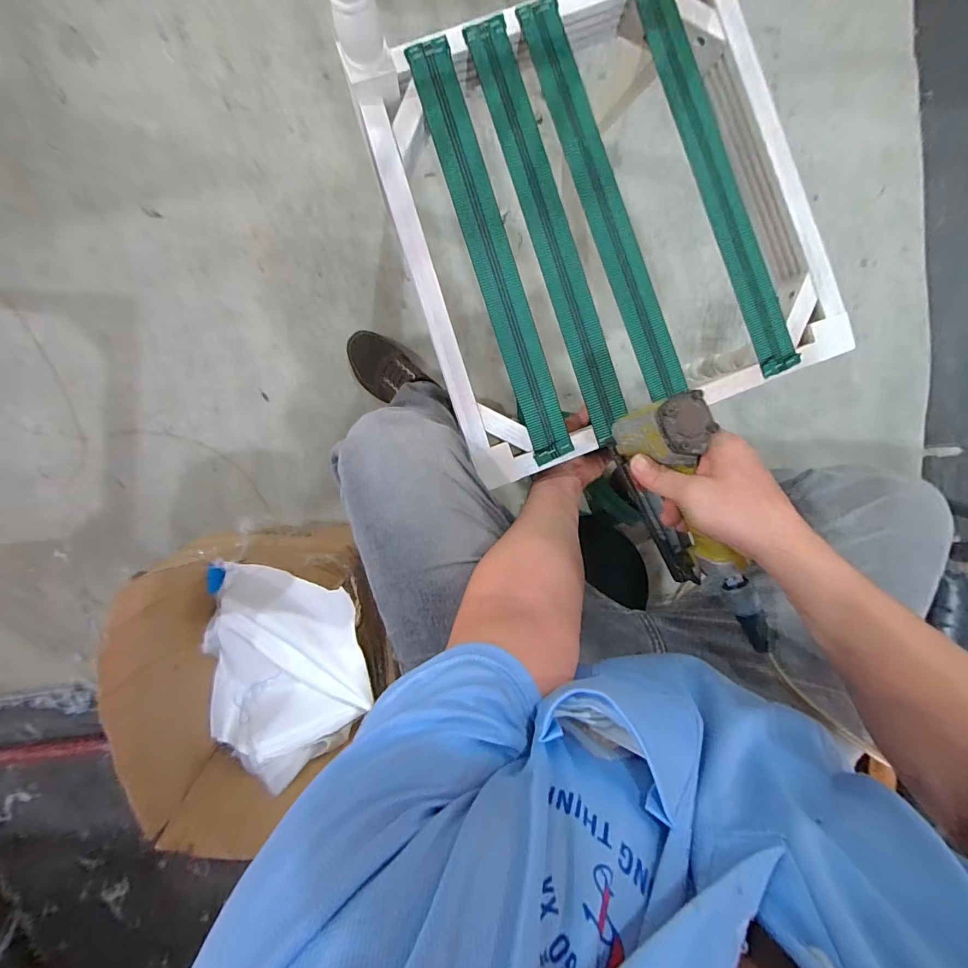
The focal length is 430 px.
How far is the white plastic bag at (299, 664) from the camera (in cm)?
73.9
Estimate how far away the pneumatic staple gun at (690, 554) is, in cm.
42.3
